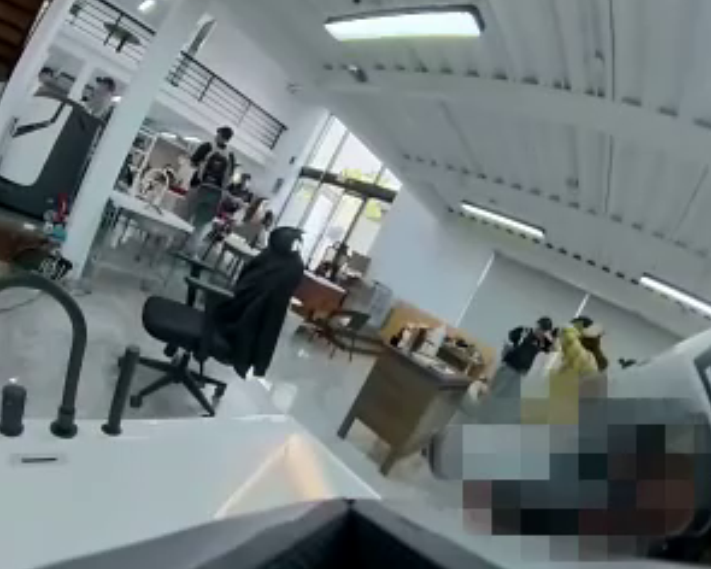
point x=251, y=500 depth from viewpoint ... 0.85 m
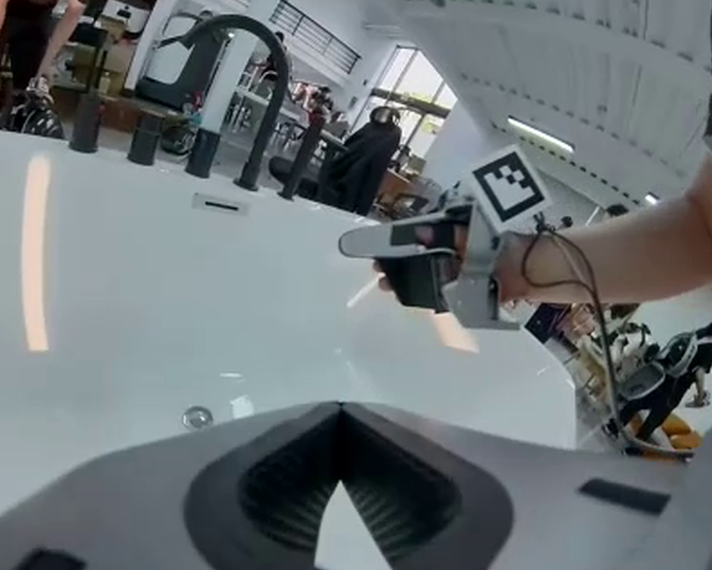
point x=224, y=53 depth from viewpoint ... 2.12 m
